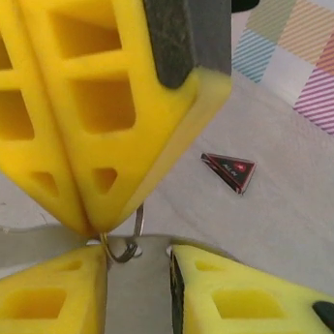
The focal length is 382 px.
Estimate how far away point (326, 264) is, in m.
0.349
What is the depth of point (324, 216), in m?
0.411
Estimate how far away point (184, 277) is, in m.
0.073
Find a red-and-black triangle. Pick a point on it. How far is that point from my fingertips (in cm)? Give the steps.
Where the fingertips would meet: at (140, 264), depth ≈ 9.3 cm
Red-and-black triangle: at (229, 171), depth ≈ 43.0 cm
Ahead = object depth - fingertip depth = 43.0 - 9.3 = 33.7 cm
Right of the fingertips ≈ 10.6 cm
Down from the fingertips ≈ 2.1 cm
Straight-line distance = sqrt(ahead^2 + right^2 + down^2) = sqrt(33.7^2 + 10.6^2 + 2.1^2) = 35.4 cm
